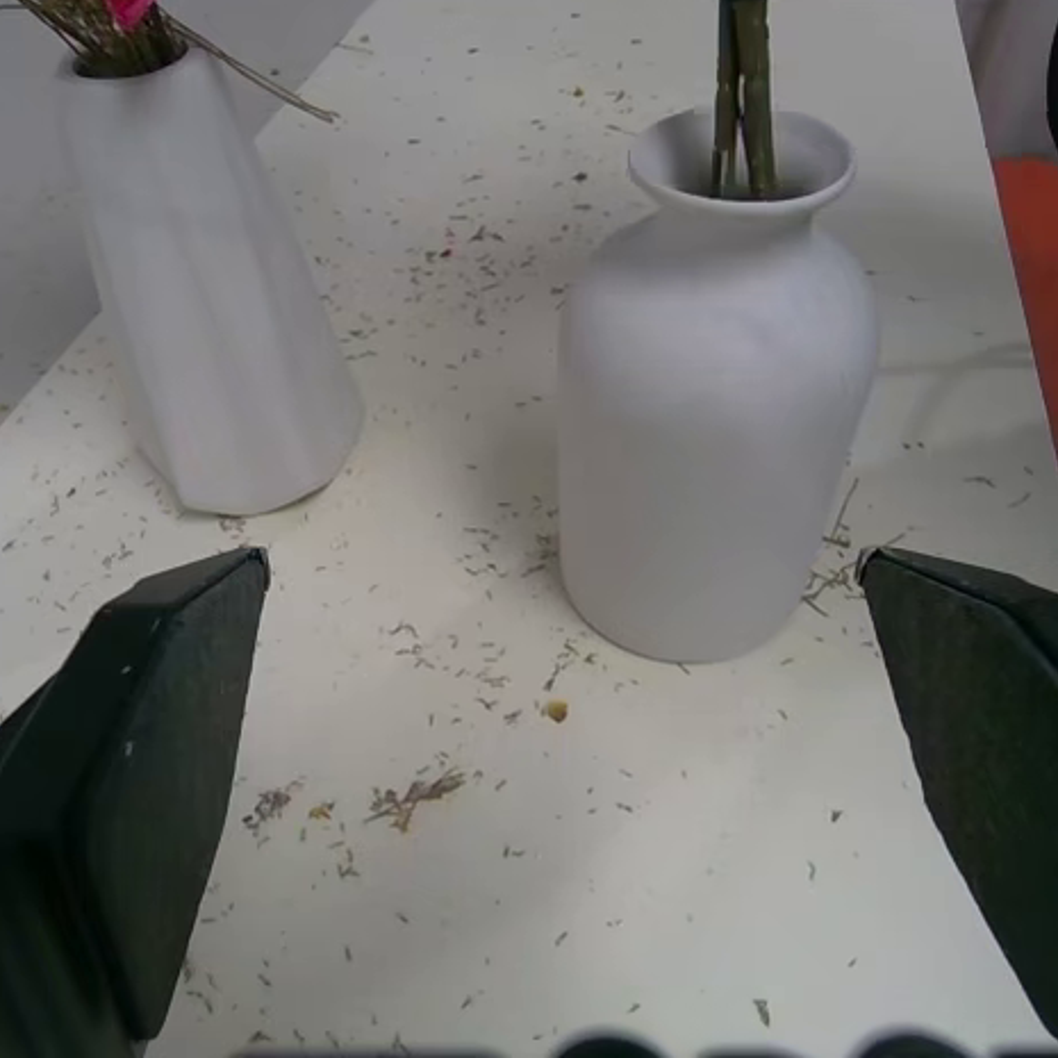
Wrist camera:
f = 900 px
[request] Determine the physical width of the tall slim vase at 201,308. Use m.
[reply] ~0.056 m
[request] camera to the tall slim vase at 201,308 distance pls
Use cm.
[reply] ~23.7 cm
